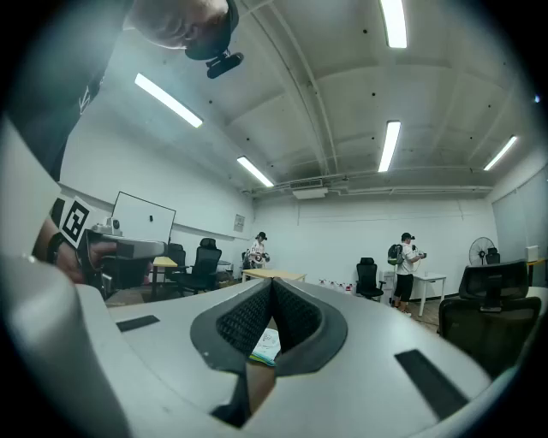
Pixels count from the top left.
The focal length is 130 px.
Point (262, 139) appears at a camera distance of 2.65 meters.
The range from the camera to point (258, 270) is 2.52 meters.
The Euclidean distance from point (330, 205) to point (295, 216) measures 1.15 meters.
